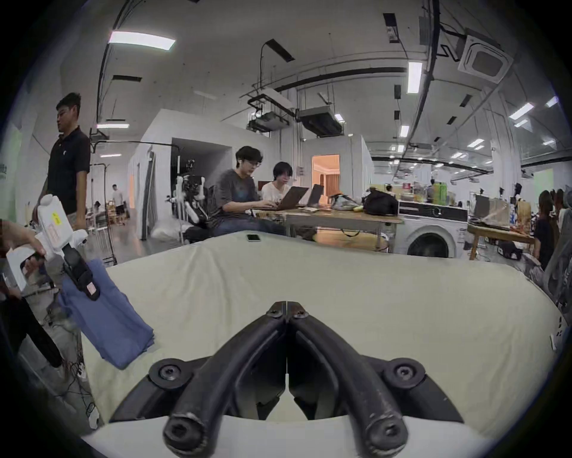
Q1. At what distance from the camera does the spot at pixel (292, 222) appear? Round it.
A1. 143 cm

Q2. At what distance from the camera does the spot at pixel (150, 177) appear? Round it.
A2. 277 cm

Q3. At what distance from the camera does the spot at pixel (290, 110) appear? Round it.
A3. 477 cm

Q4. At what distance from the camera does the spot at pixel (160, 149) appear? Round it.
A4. 285 cm

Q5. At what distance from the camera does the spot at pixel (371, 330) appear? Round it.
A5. 30 cm

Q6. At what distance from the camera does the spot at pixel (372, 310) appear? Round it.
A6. 37 cm

